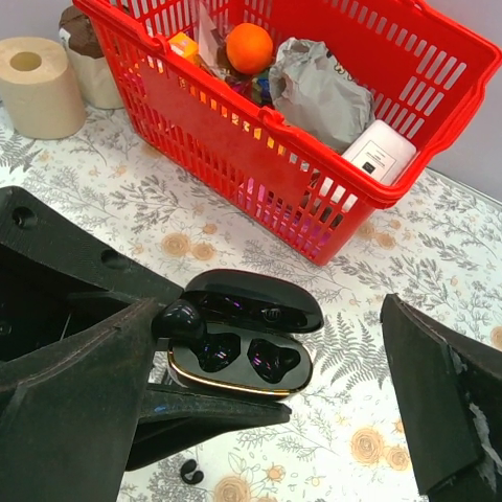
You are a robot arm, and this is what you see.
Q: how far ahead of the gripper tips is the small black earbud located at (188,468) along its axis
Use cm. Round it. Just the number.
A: 3
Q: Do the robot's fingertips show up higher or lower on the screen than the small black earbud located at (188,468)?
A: higher
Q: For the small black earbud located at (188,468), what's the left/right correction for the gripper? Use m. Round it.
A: left by 0.09
